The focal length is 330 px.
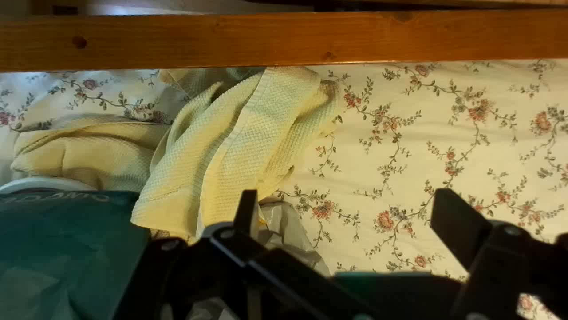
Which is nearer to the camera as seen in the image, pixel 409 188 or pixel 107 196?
pixel 107 196

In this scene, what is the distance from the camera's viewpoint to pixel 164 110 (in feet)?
1.780

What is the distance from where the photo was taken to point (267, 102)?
0.449 metres

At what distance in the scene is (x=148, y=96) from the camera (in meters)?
0.540

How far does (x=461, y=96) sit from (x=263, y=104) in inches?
14.01

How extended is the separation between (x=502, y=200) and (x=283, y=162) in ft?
1.375

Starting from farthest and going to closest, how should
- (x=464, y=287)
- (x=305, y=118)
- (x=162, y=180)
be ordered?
(x=305, y=118)
(x=162, y=180)
(x=464, y=287)

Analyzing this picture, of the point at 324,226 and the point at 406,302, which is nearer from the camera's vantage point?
the point at 406,302

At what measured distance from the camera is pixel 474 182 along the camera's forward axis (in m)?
0.592

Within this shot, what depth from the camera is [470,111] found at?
57.0 centimetres

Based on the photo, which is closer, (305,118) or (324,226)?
(305,118)

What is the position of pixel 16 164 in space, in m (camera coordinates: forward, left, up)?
(0.515, 0.426, -0.003)

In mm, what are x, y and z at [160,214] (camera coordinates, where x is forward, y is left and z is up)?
(459, 178, -73)

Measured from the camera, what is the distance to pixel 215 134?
46.2 centimetres

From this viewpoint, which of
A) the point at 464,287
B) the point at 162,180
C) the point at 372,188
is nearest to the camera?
the point at 464,287

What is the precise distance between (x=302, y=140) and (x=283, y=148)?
33mm

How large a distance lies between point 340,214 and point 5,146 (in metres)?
0.573

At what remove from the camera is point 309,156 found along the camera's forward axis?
1.860ft

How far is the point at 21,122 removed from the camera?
0.533m

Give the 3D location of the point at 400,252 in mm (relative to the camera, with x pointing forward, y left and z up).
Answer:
(606, -212, -167)

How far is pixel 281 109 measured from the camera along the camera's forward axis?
453mm

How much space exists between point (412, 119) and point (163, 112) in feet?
1.392

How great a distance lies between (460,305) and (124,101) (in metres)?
0.573
